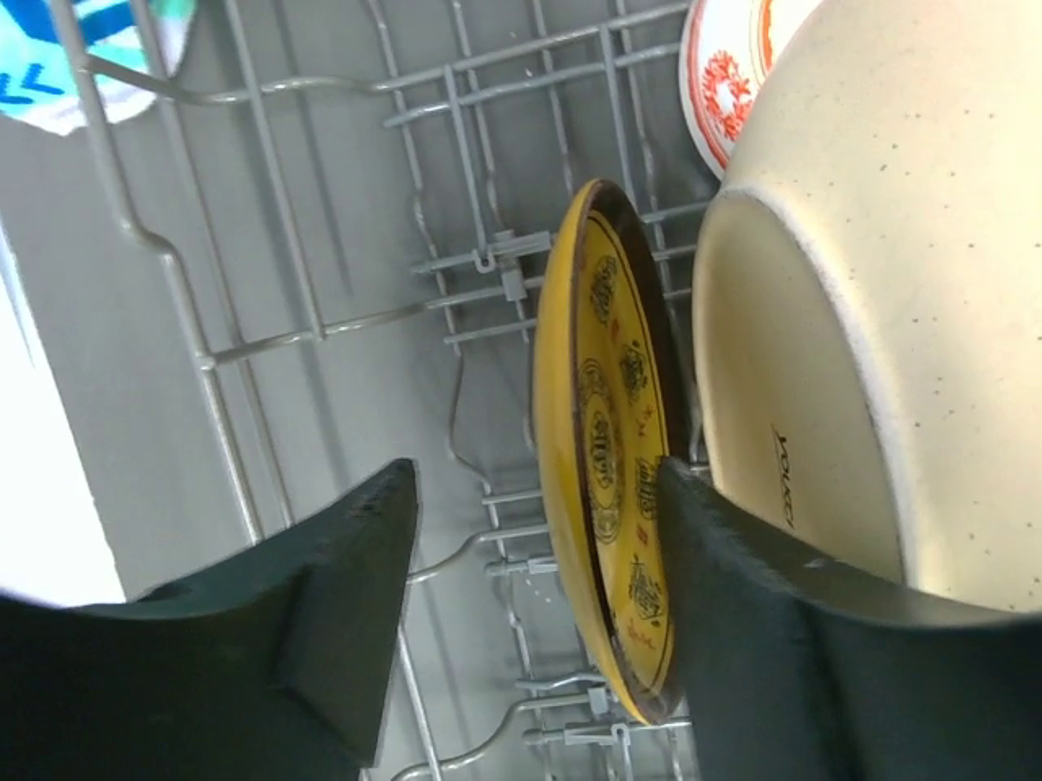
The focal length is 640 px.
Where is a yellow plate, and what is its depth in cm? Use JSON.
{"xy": [609, 391], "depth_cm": 21.1}
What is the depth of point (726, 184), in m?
0.145
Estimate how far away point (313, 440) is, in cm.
28.3
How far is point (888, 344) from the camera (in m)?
0.089
